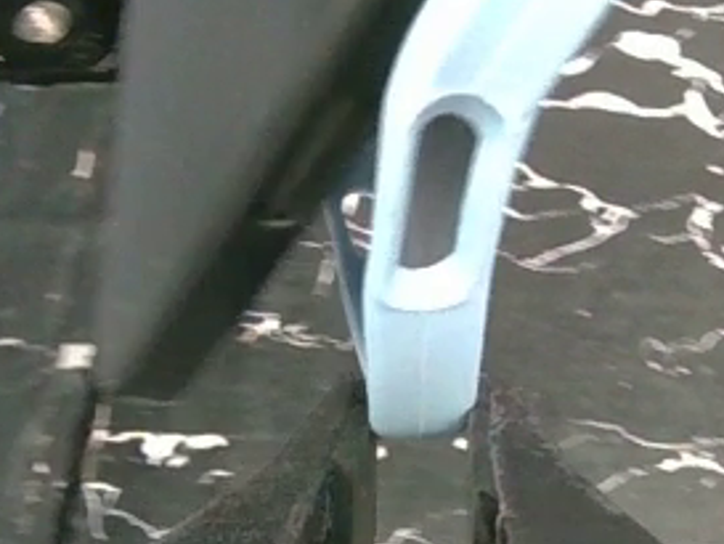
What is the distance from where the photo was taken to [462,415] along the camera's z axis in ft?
0.41

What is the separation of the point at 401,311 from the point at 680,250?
0.29m

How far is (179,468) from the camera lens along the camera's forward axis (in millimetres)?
388

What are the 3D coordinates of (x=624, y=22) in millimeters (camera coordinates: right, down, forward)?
(99, -94, 423)

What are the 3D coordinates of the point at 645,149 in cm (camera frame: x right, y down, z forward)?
(10.1, -4.3, 39.9)

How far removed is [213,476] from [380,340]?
0.28 metres

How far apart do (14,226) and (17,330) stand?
0.142 feet

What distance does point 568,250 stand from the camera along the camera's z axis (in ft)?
1.28

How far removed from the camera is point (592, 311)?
1.239 ft

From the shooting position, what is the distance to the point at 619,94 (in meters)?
0.41

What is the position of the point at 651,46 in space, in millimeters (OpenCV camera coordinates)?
(107, -83, 416)

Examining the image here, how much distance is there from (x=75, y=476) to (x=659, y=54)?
253mm

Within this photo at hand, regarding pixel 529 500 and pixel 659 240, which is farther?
pixel 659 240

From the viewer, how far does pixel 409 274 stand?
10.3cm

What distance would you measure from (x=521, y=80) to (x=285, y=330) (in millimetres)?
320

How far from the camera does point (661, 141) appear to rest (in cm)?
39.8

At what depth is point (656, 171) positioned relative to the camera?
1.292 feet

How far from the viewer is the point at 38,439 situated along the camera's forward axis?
15.95 inches

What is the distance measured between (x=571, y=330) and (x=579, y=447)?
40mm
